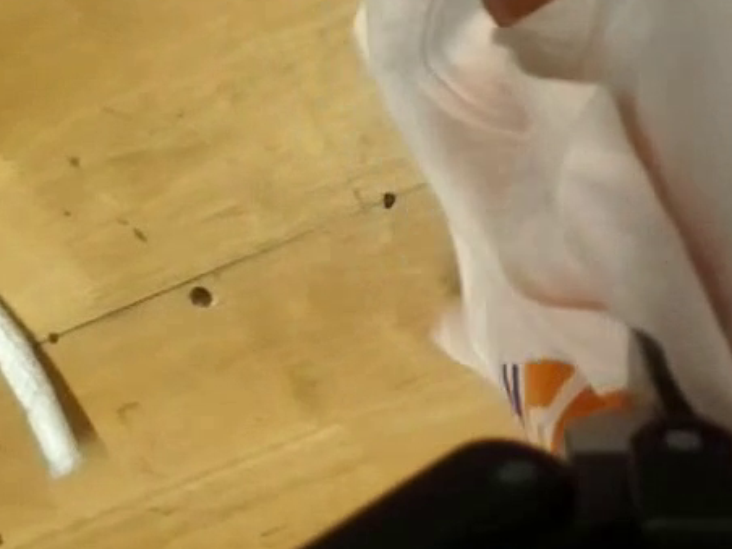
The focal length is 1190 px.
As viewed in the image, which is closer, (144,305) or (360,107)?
(360,107)

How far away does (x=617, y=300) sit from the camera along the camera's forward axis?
5.86 inches

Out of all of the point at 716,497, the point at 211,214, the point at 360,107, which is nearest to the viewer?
the point at 716,497

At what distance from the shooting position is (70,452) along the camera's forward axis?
19.67 inches

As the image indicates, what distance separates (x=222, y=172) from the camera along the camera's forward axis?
0.45m

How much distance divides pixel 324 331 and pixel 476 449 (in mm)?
346

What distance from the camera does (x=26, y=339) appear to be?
0.51 metres

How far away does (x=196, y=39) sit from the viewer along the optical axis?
1.409 ft

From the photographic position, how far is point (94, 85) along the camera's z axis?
0.45 meters

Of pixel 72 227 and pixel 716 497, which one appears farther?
pixel 72 227

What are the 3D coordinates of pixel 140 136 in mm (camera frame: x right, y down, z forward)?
(-83, -52, 453)

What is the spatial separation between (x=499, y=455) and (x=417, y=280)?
327mm

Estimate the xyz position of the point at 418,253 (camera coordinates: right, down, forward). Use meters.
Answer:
(0.020, -0.008, 0.443)

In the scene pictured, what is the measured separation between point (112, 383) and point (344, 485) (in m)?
0.10

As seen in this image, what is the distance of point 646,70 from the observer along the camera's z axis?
16.1 cm

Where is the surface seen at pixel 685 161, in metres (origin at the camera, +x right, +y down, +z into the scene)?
(0.043, -0.015, 0.154)

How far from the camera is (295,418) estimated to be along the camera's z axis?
48.9cm

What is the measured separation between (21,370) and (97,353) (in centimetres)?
3.0

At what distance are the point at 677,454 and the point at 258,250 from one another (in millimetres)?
346

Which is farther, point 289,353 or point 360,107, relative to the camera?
point 289,353

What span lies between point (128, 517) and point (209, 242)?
14.3 centimetres

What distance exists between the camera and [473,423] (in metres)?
0.47

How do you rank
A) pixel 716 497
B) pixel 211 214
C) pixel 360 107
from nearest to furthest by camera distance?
pixel 716 497
pixel 360 107
pixel 211 214
